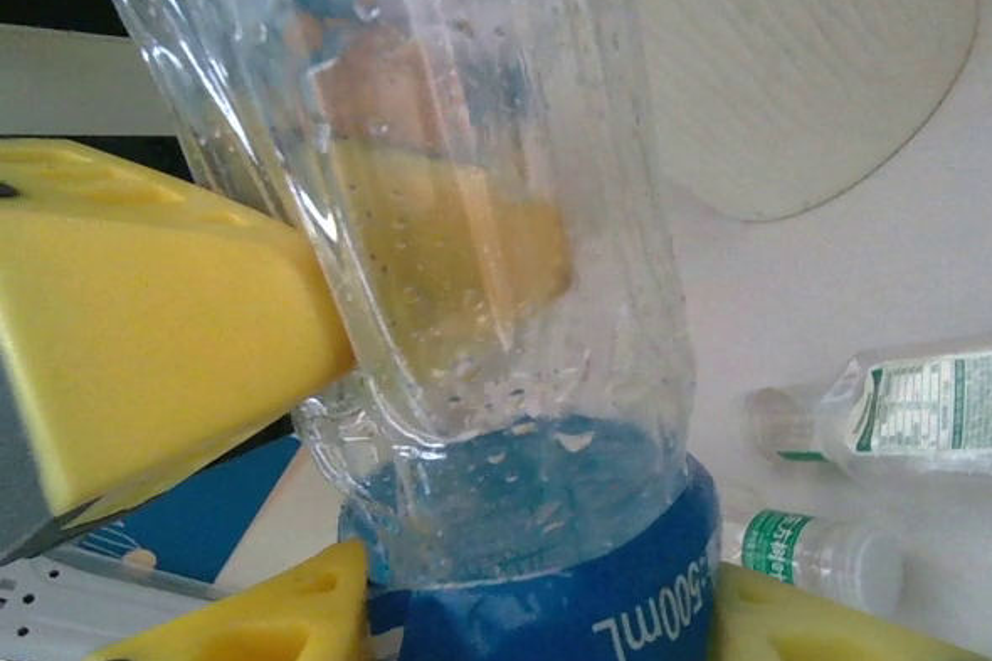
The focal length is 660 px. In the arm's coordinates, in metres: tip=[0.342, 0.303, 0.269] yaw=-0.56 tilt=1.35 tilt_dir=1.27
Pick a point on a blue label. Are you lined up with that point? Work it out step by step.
Blue label: pixel (555, 641)
Spot straight below the gripper: (544, 591)
Error right in the image ~ 0.018 m
Error up in the image ~ -0.016 m
Image right, in the arm's axes = (cos(yaw), sin(yaw)) = (cos(-0.56), sin(-0.56)) = (0.847, -0.531)
Image up, in the arm's axes = (-sin(yaw), cos(yaw)) = (0.531, 0.847)
Move = error right * image right + error up * image up = 0.018 * (0.847, -0.531) + (-0.016) * (0.531, 0.847) = (0.007, -0.023) m
Goal = tip + move = (0.342, 0.303) + (0.007, -0.023) = (0.349, 0.280) m
Distance to move = sqrt(0.007**2 + (-0.023)**2) = 0.024 m
Lined up (within 0.02 m)? 0.024 >= 0.02, so no
